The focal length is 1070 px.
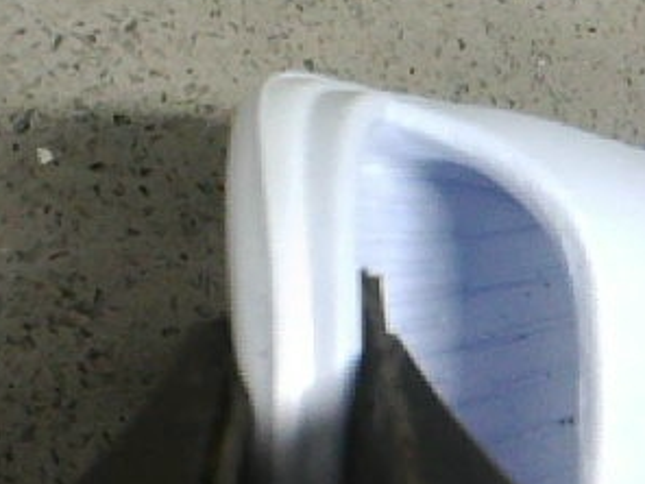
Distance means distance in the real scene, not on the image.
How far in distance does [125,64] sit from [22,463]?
7.8 cm

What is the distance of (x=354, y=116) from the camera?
0.140 metres

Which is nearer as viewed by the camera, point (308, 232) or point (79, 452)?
point (308, 232)

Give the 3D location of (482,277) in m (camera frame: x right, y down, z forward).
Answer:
(0.025, 0.005, 0.166)

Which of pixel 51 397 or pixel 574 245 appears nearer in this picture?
pixel 574 245

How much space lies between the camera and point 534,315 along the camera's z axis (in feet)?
0.544

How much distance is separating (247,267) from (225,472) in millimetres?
32

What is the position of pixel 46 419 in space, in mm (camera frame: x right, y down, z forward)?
(-48, 31, 187)

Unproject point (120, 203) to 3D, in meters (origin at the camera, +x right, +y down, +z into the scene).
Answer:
(-0.038, -0.007, 0.203)

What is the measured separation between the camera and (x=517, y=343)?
16.6 centimetres

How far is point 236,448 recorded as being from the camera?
0.101 m

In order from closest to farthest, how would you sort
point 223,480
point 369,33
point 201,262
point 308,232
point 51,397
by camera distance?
point 223,480 → point 308,232 → point 51,397 → point 201,262 → point 369,33

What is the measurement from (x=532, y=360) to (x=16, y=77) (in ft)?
0.348

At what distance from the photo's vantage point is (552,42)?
0.924ft

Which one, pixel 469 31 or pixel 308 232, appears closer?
pixel 308 232

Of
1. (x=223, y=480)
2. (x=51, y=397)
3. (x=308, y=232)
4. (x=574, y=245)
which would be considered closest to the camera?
(x=223, y=480)

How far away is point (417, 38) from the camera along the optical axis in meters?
0.255

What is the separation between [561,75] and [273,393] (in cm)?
19.1

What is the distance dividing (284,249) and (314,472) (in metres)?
0.024

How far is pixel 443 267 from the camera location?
16.4cm

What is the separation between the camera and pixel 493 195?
163mm

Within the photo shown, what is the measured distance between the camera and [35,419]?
7.33 inches
